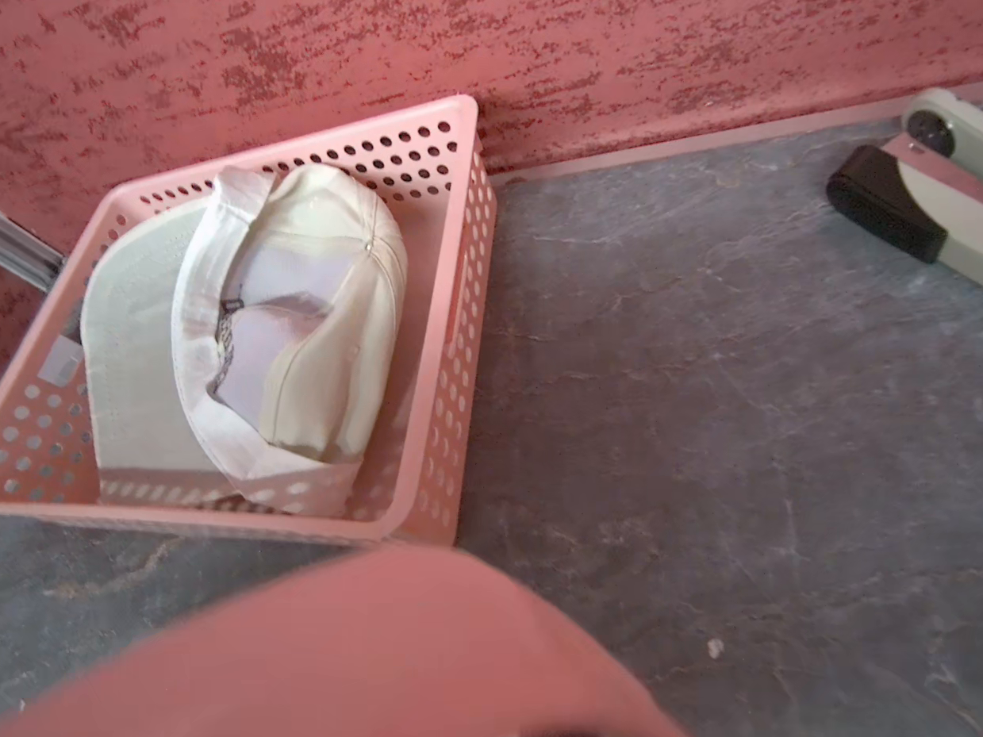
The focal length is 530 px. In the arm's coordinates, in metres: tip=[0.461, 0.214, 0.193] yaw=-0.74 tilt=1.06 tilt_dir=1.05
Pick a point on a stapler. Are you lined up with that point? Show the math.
Stapler: pixel (962, 191)
Where the gripper would land if lowered straight down: (636, 694)
Gap right in the picture ≈ 0.187 m
Gap up in the picture ≈ 0.195 m
Picture right, in the arm's axes = (cos(yaw), sin(yaw)) = (cos(-0.74), sin(-0.74)) = (0.738, -0.674)
Picture up, in the arm's axes = (-sin(yaw), cos(yaw)) = (0.674, 0.738)
Move = gap right × picture right + gap up × picture up = 0.187 × (0.738, -0.674) + 0.195 × (0.674, 0.738) = (0.269, 0.018) m
New position = tip + move = (0.461, 0.214) + (0.269, 0.018) = (0.730, 0.232) m
Length of the move = √(0.269² + 0.018²) = 0.270 m
Lined up (within 0.02 m)? 0.270 ≥ 0.02, so no
